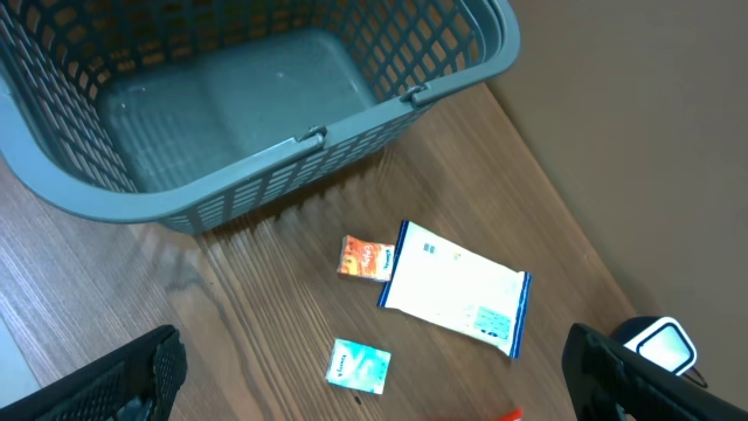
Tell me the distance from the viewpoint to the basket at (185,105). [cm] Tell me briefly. Estimated at 50.7 cm.
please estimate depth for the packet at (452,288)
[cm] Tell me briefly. 56.6 cm or so.
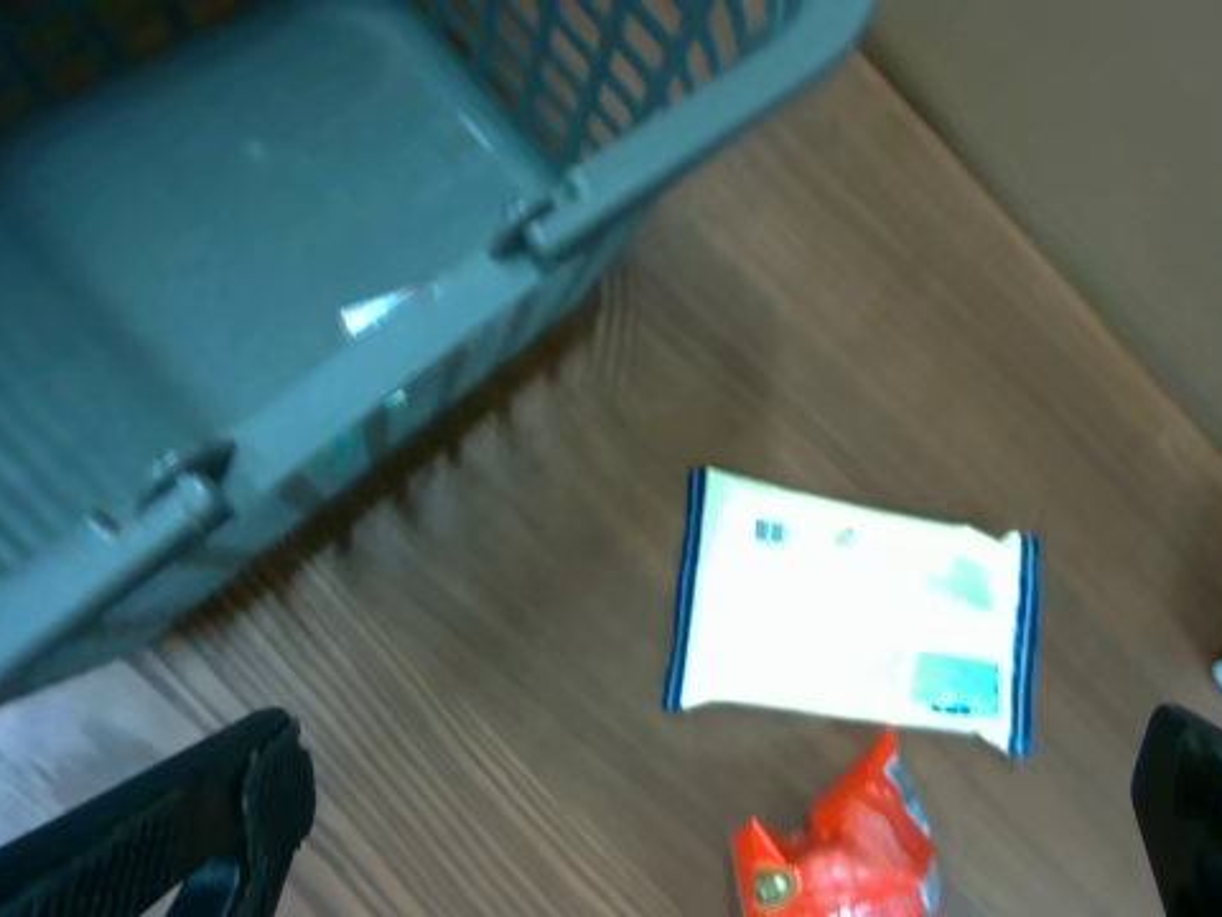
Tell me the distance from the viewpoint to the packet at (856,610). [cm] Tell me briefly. Estimated at 48.7 cm.
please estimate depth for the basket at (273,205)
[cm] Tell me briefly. 42.7 cm or so.
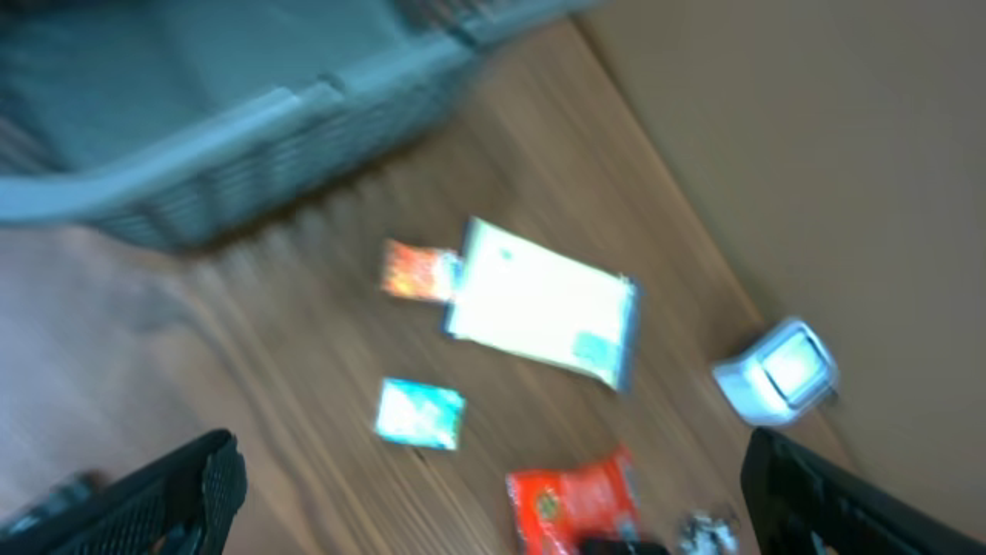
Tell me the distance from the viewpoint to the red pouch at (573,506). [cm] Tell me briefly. Estimated at 53.3 cm.
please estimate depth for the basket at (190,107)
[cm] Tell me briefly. 45.4 cm or so.
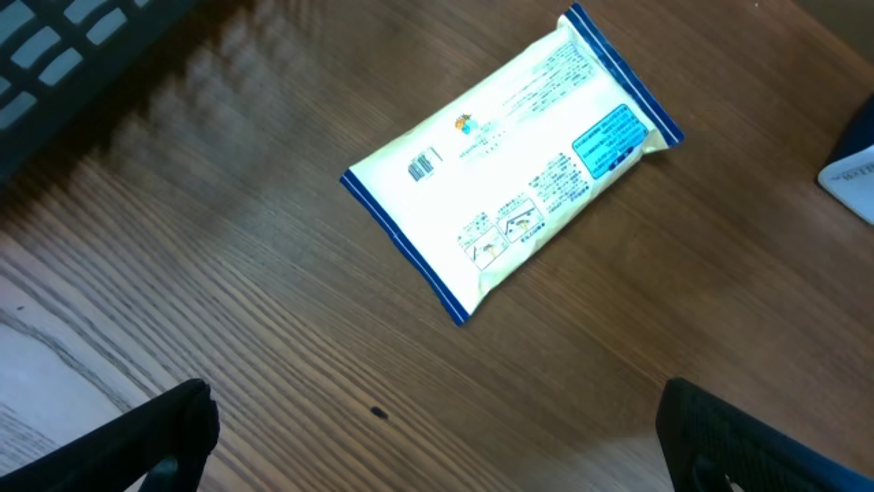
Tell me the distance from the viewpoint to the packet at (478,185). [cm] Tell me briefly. Estimated at 32.5 cm.
